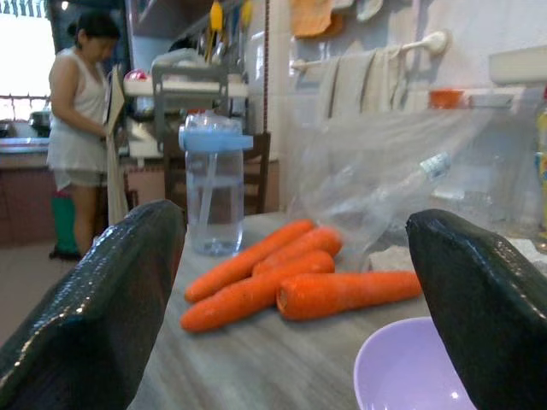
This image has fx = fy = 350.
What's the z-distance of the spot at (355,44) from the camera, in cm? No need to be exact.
~100 centimetres
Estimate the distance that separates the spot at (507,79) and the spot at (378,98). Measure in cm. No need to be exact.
~42 centimetres
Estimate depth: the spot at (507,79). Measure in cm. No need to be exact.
~52 centimetres
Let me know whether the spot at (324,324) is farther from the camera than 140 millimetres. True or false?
true
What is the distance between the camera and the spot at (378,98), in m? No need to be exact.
~0.92 metres
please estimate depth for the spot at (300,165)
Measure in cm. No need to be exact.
~49 centimetres
